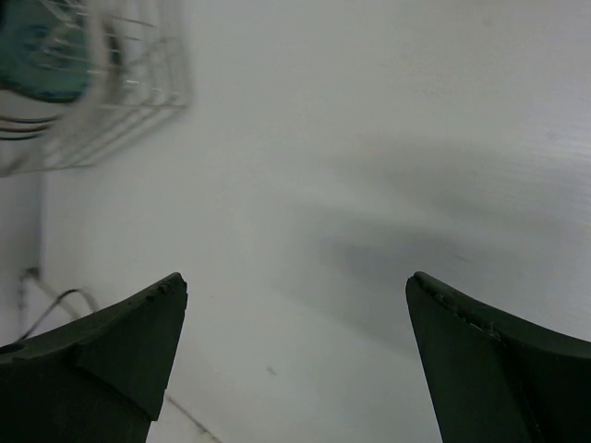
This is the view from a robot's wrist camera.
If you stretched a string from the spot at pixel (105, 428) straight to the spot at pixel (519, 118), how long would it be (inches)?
9.5
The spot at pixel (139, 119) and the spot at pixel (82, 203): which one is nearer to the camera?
spot at pixel (139, 119)
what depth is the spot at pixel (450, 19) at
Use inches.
9.1
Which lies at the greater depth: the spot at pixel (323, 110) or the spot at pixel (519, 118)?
spot at pixel (323, 110)
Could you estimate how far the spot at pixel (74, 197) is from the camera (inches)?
22.9
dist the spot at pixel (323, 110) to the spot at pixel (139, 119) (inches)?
10.6
